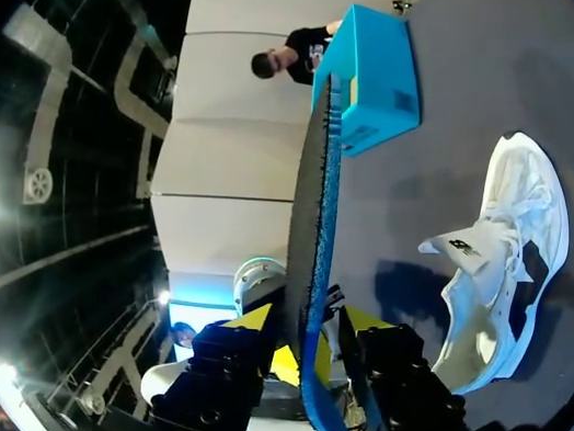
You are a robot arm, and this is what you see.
**Tell me how far into the scene the white shoe at pixel (502, 270) sits, measured from the camera. Roughly is fine. Tell me briefly.**
Roughly 4 in.

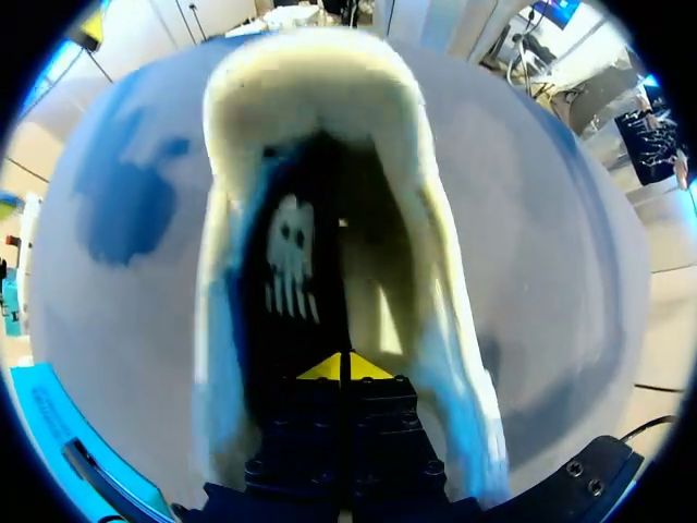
**Tell me how far into the scene the point at (504, 153) sits, measured from the camera. Roughly is fine. Tell me briefly.**
Roughly 6 in.

